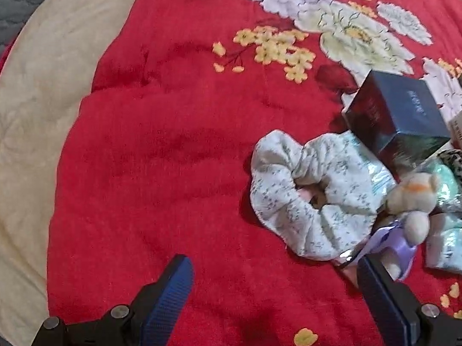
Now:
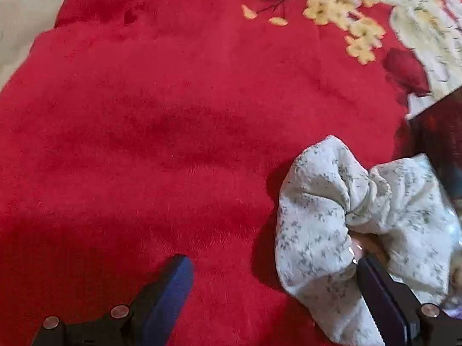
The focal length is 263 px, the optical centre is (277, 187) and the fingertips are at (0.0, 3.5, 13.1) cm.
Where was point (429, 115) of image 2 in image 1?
[354, 104]
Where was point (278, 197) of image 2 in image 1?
[250, 171]
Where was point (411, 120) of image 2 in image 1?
[347, 112]
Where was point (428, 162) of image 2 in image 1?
[352, 134]
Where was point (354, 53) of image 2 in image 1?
[290, 78]
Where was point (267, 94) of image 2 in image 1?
[236, 115]
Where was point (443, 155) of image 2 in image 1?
[369, 128]
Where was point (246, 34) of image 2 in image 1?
[218, 81]
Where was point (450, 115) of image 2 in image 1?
[365, 99]
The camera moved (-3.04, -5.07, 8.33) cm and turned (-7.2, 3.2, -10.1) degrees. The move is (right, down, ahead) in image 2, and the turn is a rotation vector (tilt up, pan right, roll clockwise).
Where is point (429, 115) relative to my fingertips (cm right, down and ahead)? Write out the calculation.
Match in image 1: (354, 104)
Lens distortion: too large to triangulate
Estimated depth ≈ 17.0 cm
Right of the camera ≈ 11.6 cm
Down from the camera ≈ -5.5 cm
Offset = (right, down, depth) - fingertips = (11.6, -5.5, 17.0) - (0.0, 3.5, 13.1) = (11.6, -9.0, 3.9) cm
Would the fingertips close on that exact spot? no
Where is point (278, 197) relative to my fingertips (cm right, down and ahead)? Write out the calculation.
Match in image 1: (250, 171)
Lens distortion: small
Without the rotation = (250, 171) rotated by (7.2, -3.2, 10.1) degrees = (241, 131)
Disparity in y = 131 - 197 = -66 px
Pixels from centre = 131 - 187 = -56 px
Depth = (focal length · move down - pixels from centre · move ahead) / disparity = (263 · (-5.07) - (-56) · 8.33) / (-66) = (-1333.41 - (-466.48)) / (-66) = -866.93 / (-66) = 13.1 cm
Right of the camera = (x - centre x) · depth / focal length = (278 - 277) · 13.1 / 263 = 0.0 cm
Down from the camera = (y - centre y) · depth / focal length = (197 - 187) · 13.1 / 263 = 0.5 cm
Offset = (right, down, depth) - fingertips = (0.0, 0.5, 13.1) - (0.0, 3.5, 13.1) = (0.0, -3.0, 0.0) cm
Would the fingertips close on that exact spot? no
